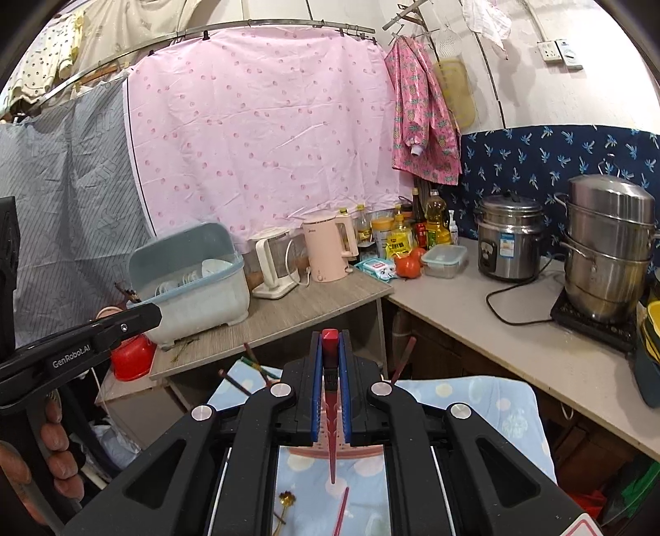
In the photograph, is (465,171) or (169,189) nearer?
(169,189)

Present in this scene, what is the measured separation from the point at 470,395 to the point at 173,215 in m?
1.046

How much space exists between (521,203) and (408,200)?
59.2 centimetres

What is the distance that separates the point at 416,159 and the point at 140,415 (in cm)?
151.6

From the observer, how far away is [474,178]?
96.1 cm

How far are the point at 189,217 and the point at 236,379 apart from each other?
0.617 m

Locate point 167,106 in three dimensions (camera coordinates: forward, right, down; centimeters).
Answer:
(63.8, -60.9, -63.0)

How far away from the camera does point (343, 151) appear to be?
1.016 meters

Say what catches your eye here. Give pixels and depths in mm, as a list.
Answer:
- red chopstick (330, 338): 111 mm

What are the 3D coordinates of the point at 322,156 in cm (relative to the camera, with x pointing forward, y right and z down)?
(98.0, -3.9, -50.0)

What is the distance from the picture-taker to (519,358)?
42.4cm

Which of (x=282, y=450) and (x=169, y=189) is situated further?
(x=169, y=189)

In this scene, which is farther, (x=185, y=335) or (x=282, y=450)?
(x=185, y=335)

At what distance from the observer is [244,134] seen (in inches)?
31.93

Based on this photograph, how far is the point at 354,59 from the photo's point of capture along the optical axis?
892mm

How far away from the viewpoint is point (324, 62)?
84.5 cm

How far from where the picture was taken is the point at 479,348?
19.65 inches

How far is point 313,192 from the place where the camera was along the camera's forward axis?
1.009m
